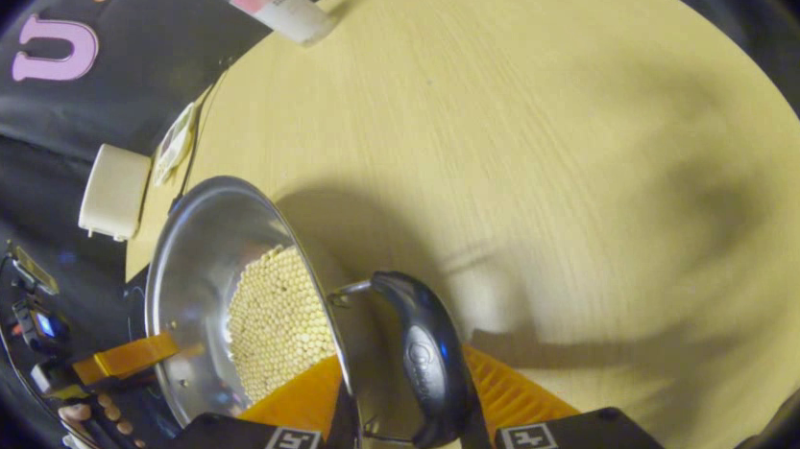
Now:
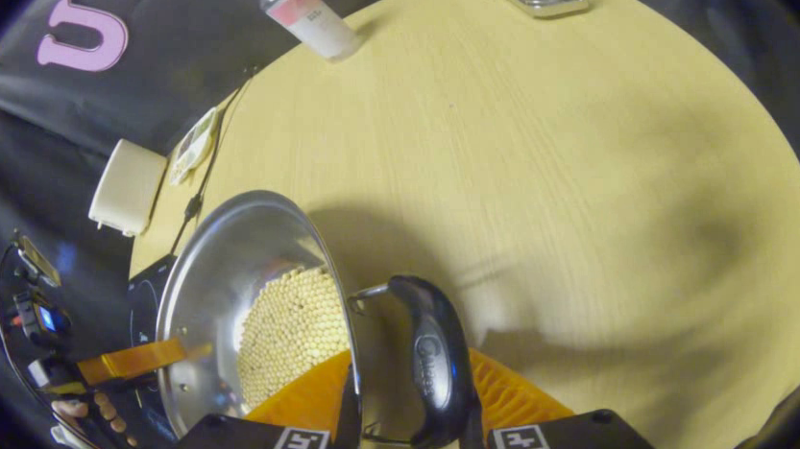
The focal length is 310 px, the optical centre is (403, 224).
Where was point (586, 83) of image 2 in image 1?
[572, 52]
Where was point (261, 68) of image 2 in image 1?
[236, 59]
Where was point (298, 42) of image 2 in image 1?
[269, 30]
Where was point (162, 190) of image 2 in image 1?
[148, 191]
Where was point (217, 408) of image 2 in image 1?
[218, 406]
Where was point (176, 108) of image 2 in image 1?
[155, 108]
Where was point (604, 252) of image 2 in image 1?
[601, 234]
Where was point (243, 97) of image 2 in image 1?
[219, 90]
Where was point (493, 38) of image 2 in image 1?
[470, 10]
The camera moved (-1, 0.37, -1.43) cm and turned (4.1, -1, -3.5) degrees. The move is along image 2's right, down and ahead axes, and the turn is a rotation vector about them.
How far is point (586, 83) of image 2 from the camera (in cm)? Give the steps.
Same point in image 1: (572, 52)
Lens distortion: too large to triangulate
Estimated depth ≈ 18.6 cm
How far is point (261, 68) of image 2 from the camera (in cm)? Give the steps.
Same point in image 1: (236, 59)
Lens distortion: too large to triangulate
Estimated depth ≈ 51.1 cm
